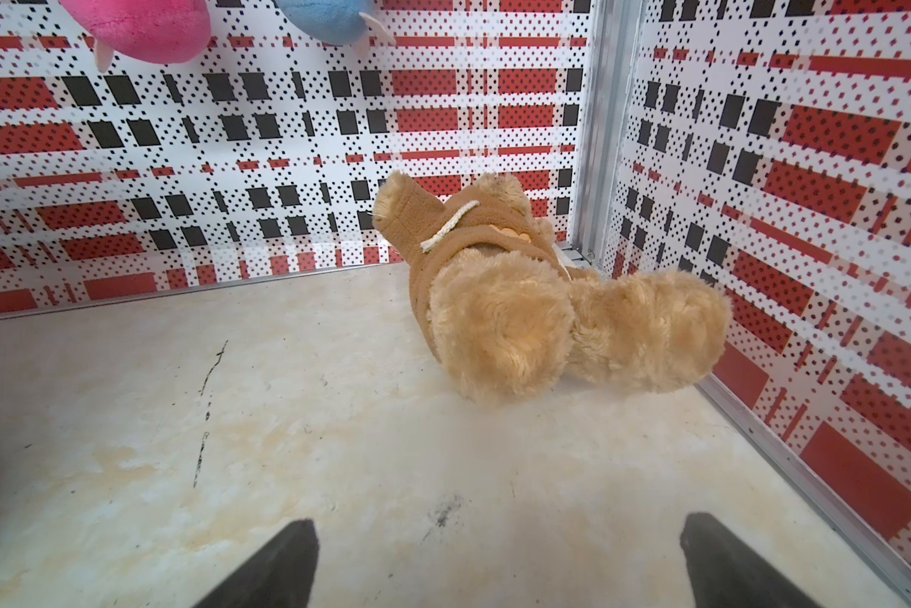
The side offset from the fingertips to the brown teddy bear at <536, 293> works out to 0.016 m right.
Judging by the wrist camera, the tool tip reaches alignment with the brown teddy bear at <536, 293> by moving up.
